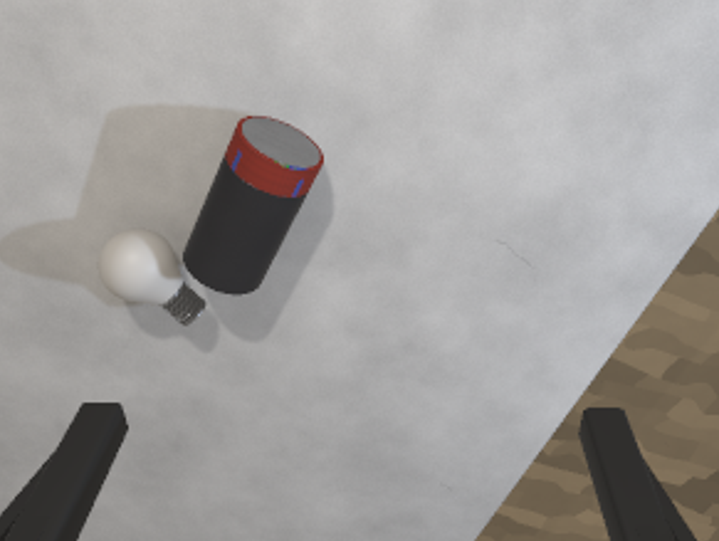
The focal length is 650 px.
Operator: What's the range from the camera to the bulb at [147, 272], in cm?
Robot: About 25.6 cm from the camera.
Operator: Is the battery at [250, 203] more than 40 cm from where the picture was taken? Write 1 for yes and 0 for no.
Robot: 0
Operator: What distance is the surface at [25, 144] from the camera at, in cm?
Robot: Estimated at 25.7 cm.
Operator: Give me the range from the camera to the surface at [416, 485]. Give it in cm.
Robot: The depth is 36.0 cm.
